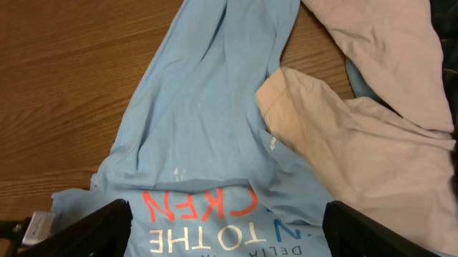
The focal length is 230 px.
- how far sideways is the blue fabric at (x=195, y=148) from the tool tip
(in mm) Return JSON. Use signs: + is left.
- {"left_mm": 52}
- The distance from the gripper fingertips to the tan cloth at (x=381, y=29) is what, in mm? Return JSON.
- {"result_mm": 323}
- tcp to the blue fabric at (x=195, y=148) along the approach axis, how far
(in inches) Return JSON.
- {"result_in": 9.7}
